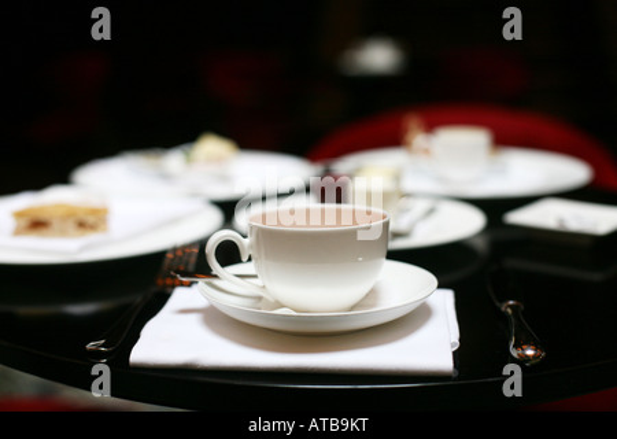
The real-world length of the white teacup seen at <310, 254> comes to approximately 0.110 m.
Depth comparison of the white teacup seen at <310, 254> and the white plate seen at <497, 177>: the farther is the white plate.
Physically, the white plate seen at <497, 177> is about 0.289 m in length.
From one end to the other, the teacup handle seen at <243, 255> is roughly 0.055 m.
